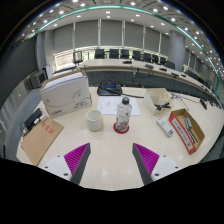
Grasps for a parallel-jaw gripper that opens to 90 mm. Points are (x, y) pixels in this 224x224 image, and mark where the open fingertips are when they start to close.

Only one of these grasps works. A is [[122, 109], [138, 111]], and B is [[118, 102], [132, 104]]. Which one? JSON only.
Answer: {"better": "B", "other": "misses"}

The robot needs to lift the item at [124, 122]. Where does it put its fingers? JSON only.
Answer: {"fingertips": [[117, 103], [133, 105]]}

